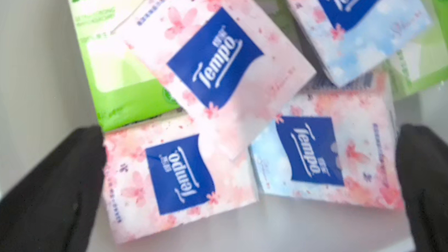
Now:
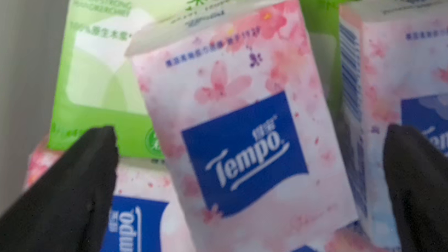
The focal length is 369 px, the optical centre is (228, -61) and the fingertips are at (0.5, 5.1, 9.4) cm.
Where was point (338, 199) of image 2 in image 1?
[294, 63]
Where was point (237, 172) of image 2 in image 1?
[215, 74]
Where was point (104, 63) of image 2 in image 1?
[113, 55]
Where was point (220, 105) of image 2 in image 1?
[183, 35]
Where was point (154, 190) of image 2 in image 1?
[185, 129]
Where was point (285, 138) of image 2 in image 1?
[237, 38]
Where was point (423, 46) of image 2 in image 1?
out of view
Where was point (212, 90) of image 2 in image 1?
[174, 27]
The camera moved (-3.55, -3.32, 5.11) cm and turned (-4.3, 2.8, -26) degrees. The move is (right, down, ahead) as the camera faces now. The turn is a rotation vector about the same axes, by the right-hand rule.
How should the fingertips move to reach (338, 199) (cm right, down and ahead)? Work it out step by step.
Same point in image 1: (294, 63)
Lens distortion: small
Corrected for the turn = (294, 63) rotated by (4.3, -2.8, 26) degrees = (222, 45)
Shift in y = 45 - 199 = -154 px
Pixels from centre = 45 - (-61) = 106 px
Depth = (focal length * move down - pixels from centre * move ahead) / shift = (369 * (-3.32) - 106 * 5.11) / (-154) = (-1225.08 - 541.66) / (-154) = -1766.74 / (-154) = 11.5 cm
Right of the camera ~ 3.4 cm
Down from the camera ~ 7.5 cm
From the fingertips = (right, down, depth) - fingertips = (3.4, 7.5, 11.5) - (0.5, 5.1, 9.4) = (2.9, 2.4, 2.1) cm
Is that point where the fingertips would close? no
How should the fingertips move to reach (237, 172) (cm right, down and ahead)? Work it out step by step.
Same point in image 1: (215, 74)
Lens distortion: small
Corrected for the turn = (215, 74) rotated by (4.3, -2.8, 26) degrees = (147, 22)
Shift in y = 22 - 172 = -150 px
Pixels from centre = 22 - (-61) = 83 px
Depth = (focal length * move down - pixels from centre * move ahead) / shift = (369 * (-3.32) - 83 * 5.11) / (-150) = (-1225.08 - 424.13) / (-150) = -1649.21 / (-150) = 11.0 cm
Right of the camera ~ 0.3 cm
Down from the camera ~ 6.5 cm
From the fingertips = (right, down, depth) - fingertips = (0.3, 6.5, 11.0) - (0.5, 5.1, 9.4) = (-0.2, 1.4, 1.6) cm
Is that point where the fingertips would close? no
